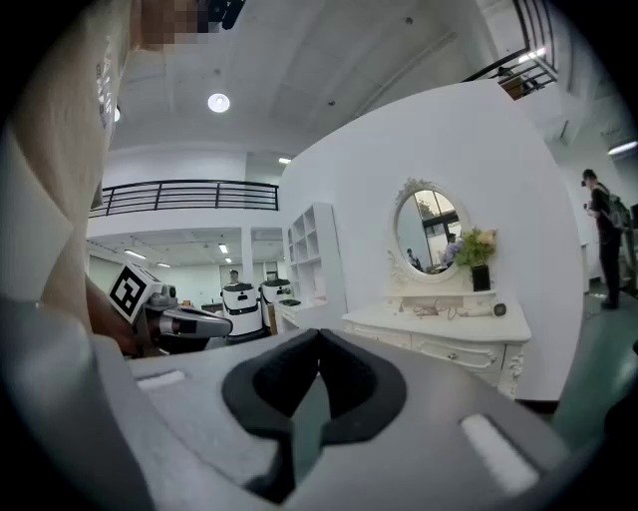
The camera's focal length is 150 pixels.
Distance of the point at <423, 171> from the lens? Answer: Roughly 85.9 centimetres from the viewpoint.
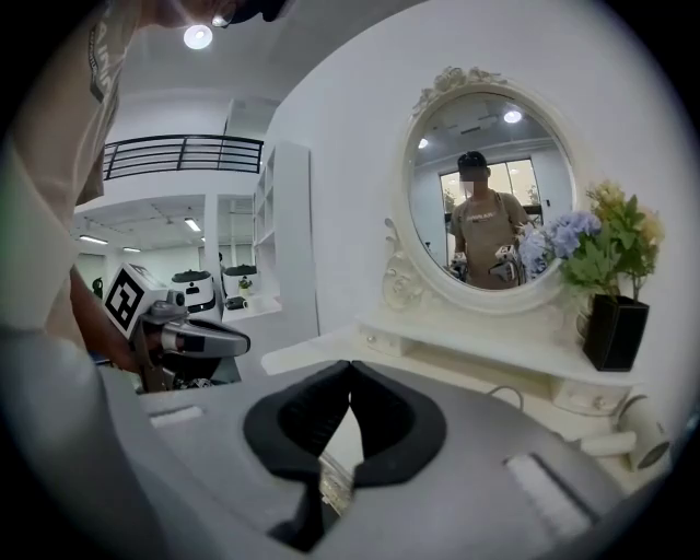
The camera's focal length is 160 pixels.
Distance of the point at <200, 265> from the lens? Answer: Roughly 213.8 centimetres from the viewpoint.
